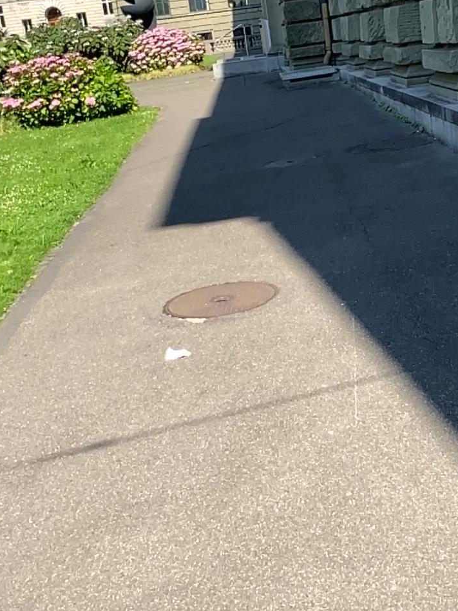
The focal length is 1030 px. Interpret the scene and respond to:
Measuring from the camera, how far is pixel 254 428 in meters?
3.92

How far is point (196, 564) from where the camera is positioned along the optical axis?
303 cm

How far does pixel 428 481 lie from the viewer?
3263 millimetres

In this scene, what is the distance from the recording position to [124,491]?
11.7 feet

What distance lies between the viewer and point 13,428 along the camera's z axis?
4323 millimetres

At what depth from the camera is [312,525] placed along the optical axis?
3126 mm

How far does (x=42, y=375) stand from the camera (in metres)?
4.89

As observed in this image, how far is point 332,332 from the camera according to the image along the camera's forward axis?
481 centimetres

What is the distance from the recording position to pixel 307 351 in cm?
461
